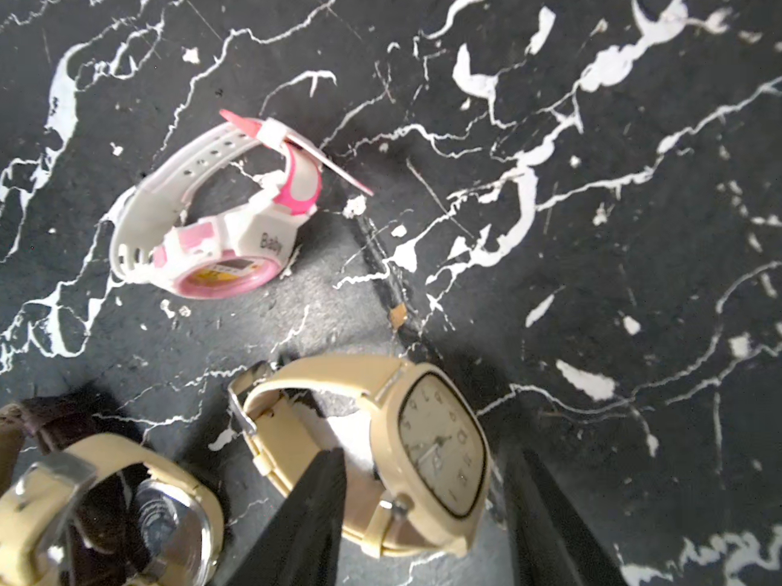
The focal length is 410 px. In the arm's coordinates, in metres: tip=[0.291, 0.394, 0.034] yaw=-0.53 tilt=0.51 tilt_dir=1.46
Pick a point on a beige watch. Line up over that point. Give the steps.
Beige watch: pixel (441, 449)
Going straight down, the gripper lands at: (432, 469)
Gap right in the picture ≈ 0.002 m
Gap up in the picture ≈ 0.003 m
Picture right, in the arm's axes = (cos(yaw), sin(yaw)) = (cos(-0.53), sin(-0.53)) = (0.863, -0.506)
Picture up, in the arm's axes = (-sin(yaw), cos(yaw)) = (0.506, 0.863)
Move = gap right × picture right + gap up × picture up = 0.002 × (0.863, -0.506) + 0.003 × (0.506, 0.863) = (0.003, 0.002) m
Target = tip + move = (0.291, 0.394) + (0.003, 0.002) = (0.294, 0.396) m
Distance to move = √(0.003² + 0.002²) = 0.004 m
Lined up before the move (within 0.02 m)? 0.004 < 0.02, so yes
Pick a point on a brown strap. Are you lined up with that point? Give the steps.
Brown strap: pixel (103, 518)
Going straight down, the gripper lands at: (432, 469)
Gap right in the picture ≈ -0.111 m
Gap up in the picture ≈ -0.036 m
Picture right, in the arm's axes = (cos(yaw), sin(yaw)) = (cos(-0.53), sin(-0.53)) = (0.863, -0.506)
Picture up, in the arm's axes = (-sin(yaw), cos(yaw)) = (0.506, 0.863)
Move = gap right × picture right + gap up × picture up = -0.111 × (0.863, -0.506) + (-0.036) × (0.506, 0.863) = (-0.114, 0.025) m
Target = tip + move = (0.291, 0.394) + (-0.114, 0.025) = (0.177, 0.419) m
Distance to move = √((-0.114)² + 0.025²) = 0.117 m
Lined up (within 0.02 m)? 0.117 ≥ 0.02, so no
